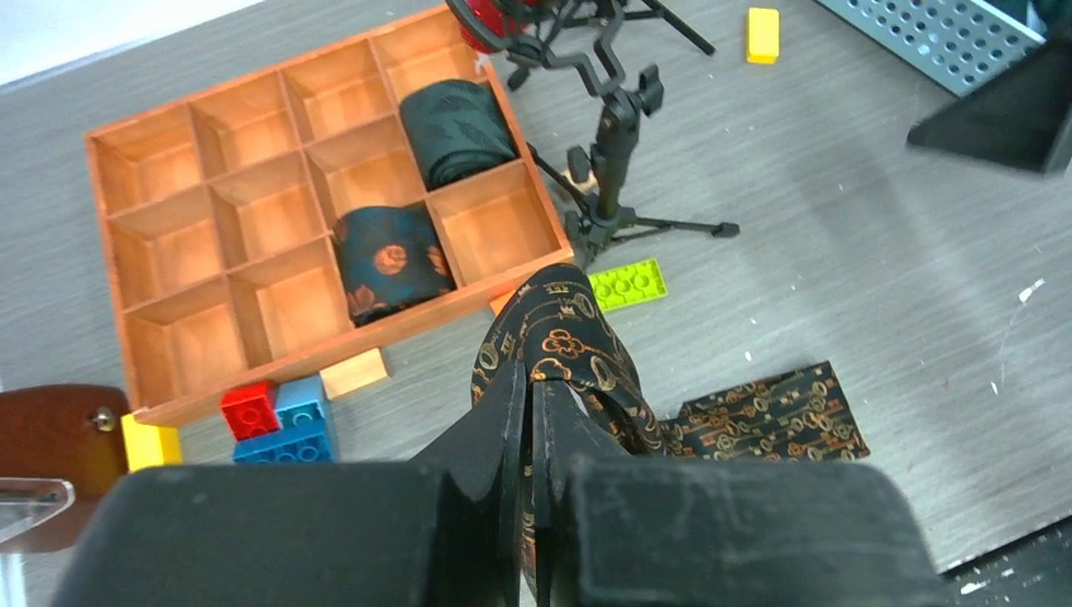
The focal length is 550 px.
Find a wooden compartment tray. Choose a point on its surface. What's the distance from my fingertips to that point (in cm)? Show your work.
Where the fingertips would meet: pixel (524, 372), depth ≈ 14.9 cm
Wooden compartment tray: pixel (225, 277), depth ≈ 41.8 cm
Forward = object depth − fingertip depth = 41.8 − 14.9 = 26.9 cm
Right of the fingertips ≈ -23.6 cm
Down from the fingertips ≈ -3.9 cm
Distance = √(forward² + right² + down²) = √(26.9² + (-23.6)² + (-3.9)²) = 36.0 cm
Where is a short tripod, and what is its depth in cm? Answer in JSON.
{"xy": [601, 215], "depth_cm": 38.7}
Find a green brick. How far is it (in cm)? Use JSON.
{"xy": [627, 285], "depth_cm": 44.5}
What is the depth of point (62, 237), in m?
0.49
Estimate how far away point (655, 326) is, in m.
0.44
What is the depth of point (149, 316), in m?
0.43
